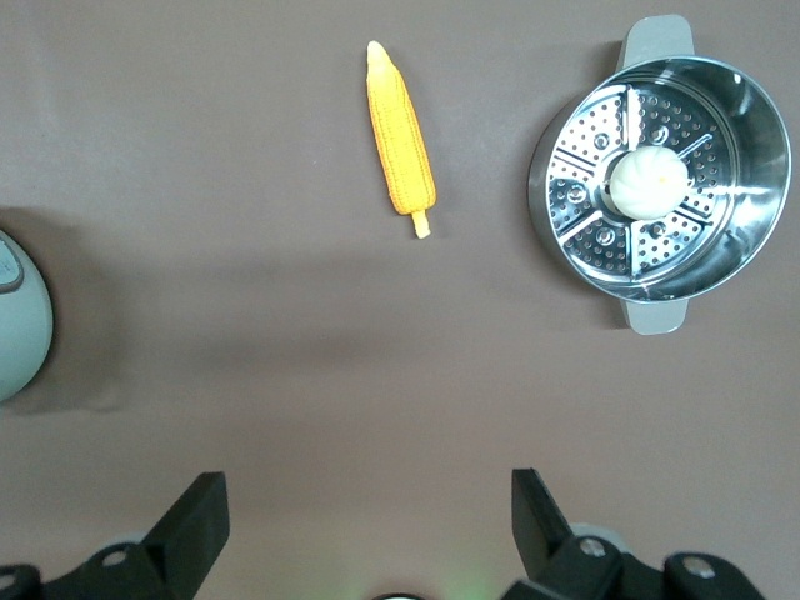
From where the fingers are now, what move reaches the yellow corn? Give all three directions. Spell it out.
One centimetre right, then nineteen centimetres up, then thirty-six centimetres forward
